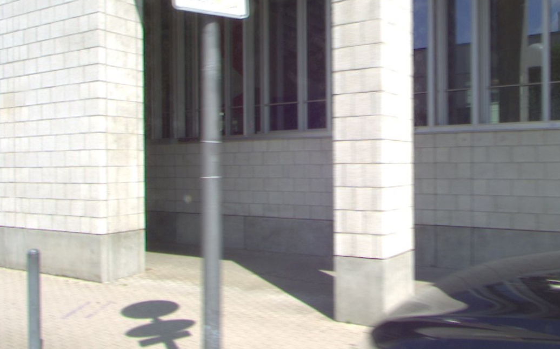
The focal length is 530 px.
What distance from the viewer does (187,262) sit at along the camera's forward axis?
7896 millimetres

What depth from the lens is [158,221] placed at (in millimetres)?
10117

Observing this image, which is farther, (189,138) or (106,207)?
(189,138)

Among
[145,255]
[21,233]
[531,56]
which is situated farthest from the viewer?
[531,56]

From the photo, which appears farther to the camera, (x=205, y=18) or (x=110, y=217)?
(x=110, y=217)

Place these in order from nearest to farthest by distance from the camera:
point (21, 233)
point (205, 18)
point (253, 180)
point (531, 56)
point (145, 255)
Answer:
point (205, 18)
point (145, 255)
point (21, 233)
point (253, 180)
point (531, 56)

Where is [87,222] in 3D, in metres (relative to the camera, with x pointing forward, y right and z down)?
(6.97, -2.35, 0.57)

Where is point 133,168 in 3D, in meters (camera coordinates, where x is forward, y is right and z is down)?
(7.14, -1.85, -0.08)

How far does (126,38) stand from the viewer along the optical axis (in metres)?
7.02

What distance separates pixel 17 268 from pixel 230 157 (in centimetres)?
334

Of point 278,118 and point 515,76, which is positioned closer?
point 515,76

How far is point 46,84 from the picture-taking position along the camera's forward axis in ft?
24.4

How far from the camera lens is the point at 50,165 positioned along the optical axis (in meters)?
7.42

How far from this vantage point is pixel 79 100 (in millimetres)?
7008

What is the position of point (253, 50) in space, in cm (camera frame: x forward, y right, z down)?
(883, -42, -196)

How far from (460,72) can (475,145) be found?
9100 mm

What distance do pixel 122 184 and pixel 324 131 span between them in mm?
2882

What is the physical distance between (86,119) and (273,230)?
315cm

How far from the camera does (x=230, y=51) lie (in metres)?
9.62

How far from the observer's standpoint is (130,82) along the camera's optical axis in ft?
23.2

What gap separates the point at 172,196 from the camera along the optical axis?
989 cm

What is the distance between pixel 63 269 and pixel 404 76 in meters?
5.03

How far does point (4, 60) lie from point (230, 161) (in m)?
3.46
